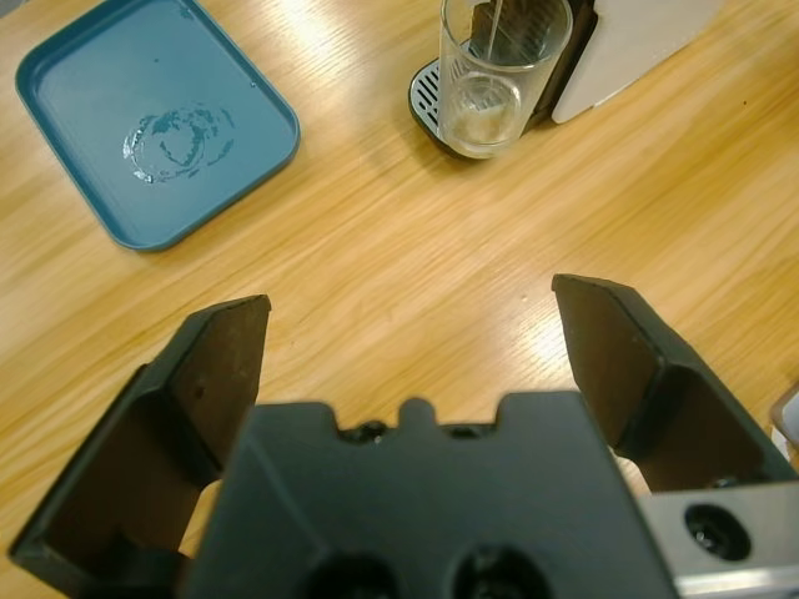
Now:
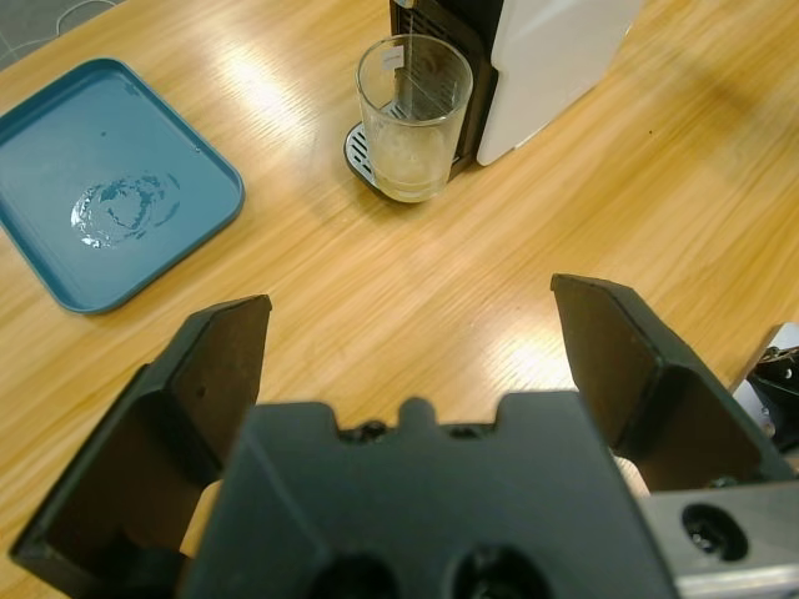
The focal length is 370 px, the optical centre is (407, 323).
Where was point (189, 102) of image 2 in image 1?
[247, 30]
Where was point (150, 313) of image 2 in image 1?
[201, 255]
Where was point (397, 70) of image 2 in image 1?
[478, 7]
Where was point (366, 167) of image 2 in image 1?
[431, 116]
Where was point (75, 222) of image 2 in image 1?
[127, 154]
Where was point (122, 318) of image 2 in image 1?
[174, 258]
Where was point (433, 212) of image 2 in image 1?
[497, 172]
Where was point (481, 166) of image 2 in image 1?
[555, 124]
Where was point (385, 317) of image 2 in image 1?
[436, 281]
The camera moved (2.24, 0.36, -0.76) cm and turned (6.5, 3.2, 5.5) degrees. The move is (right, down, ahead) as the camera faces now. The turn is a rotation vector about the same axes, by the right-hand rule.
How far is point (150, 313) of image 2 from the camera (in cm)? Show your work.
In image 1: (201, 255)
Lens distortion: small
Without the rotation = (201, 255) rotated by (-6.5, -3.2, -5.5) degrees = (172, 317)
Parallax in x = 172 - 150 = 22 px
Pixels from centre = 172 - 407 = -235 px
Depth = (focal length * move right - pixels from centre * move ahead) / parallax = (370 * 2.24 - (-235) * (-0.76)) / 22 = (828.8 - 178.6) / 22 = 650.2 / 22 = 29.6 cm
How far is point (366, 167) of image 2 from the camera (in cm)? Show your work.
In image 1: (431, 116)
Lens distortion: small
Without the rotation = (431, 116) rotated by (-6.5, -3.2, -5.5) degrees = (393, 168)
Parallax in x = 393 - 366 = 27 px
Pixels from centre = 393 - 407 = -14 px
Depth = (focal length * move right - pixels from centre * move ahead) / parallax = (370 * 2.24 - (-14) * (-0.76)) / 27 = (828.8 - 10.64) / 27 = 818.16 / 27 = 30.3 cm
